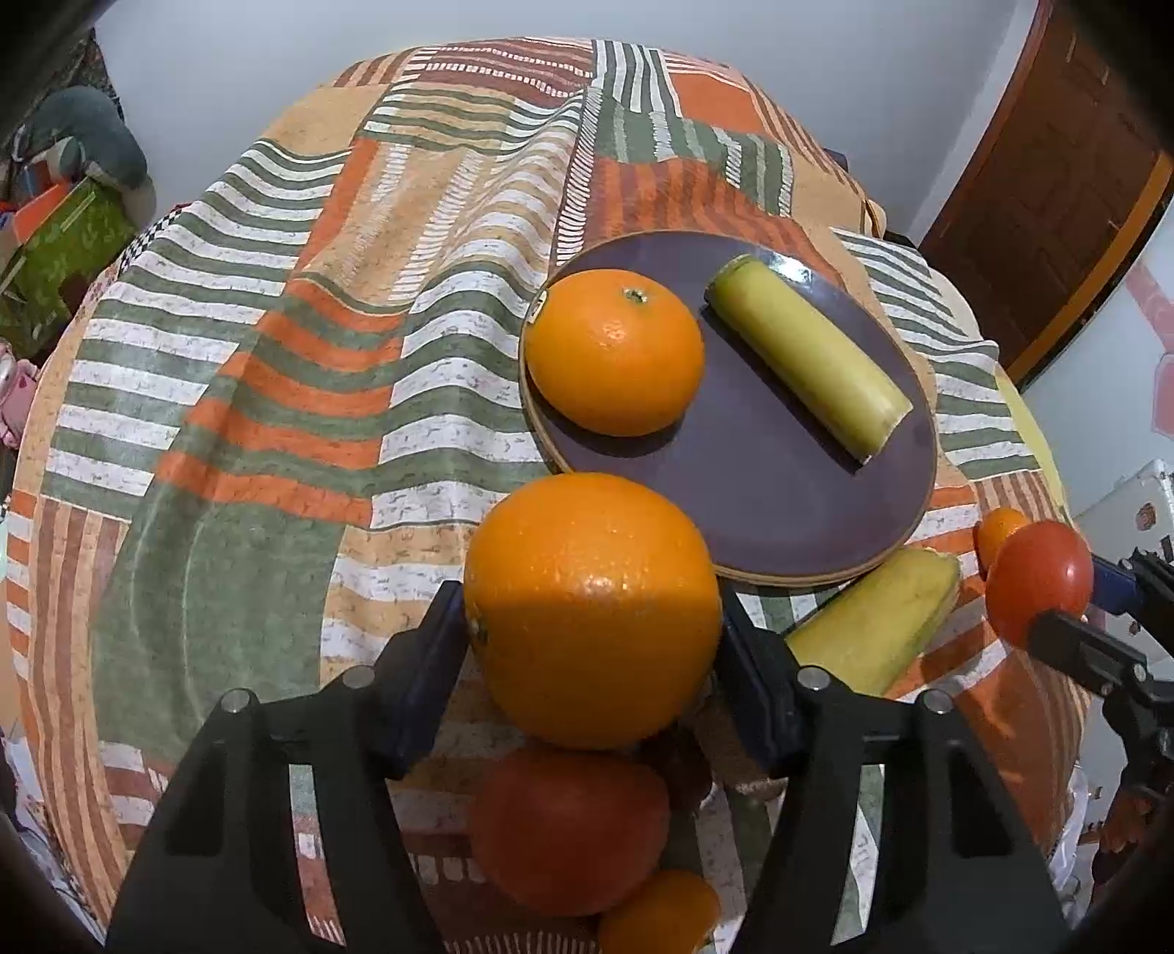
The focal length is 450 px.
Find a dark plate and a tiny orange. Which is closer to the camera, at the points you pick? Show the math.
Dark plate: pixel (784, 511), depth ≈ 15.8 cm
Tiny orange: pixel (613, 346), depth ≈ 13.4 cm
Compare the depths: 13.4 < 15.8
Closer to the camera: tiny orange
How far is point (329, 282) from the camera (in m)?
0.176
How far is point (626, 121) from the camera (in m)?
0.321
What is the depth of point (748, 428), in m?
0.177
